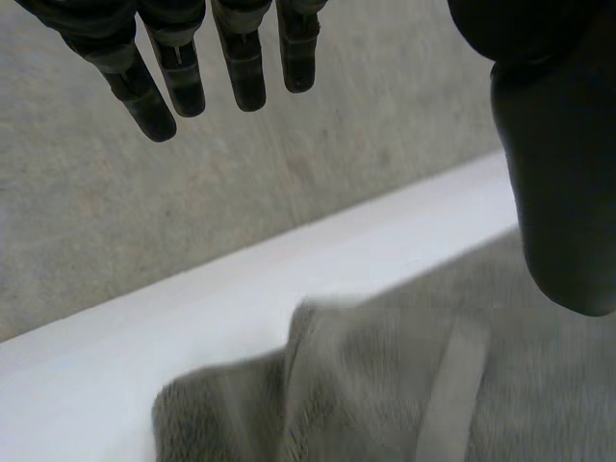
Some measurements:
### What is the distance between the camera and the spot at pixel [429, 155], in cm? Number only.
79.0

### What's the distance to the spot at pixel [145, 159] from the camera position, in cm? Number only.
57.8

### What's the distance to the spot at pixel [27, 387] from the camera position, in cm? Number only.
36.9

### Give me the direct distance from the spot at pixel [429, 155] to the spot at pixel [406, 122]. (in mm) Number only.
89

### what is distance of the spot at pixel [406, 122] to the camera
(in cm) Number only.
75.6

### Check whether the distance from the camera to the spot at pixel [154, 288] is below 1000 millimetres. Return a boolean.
True

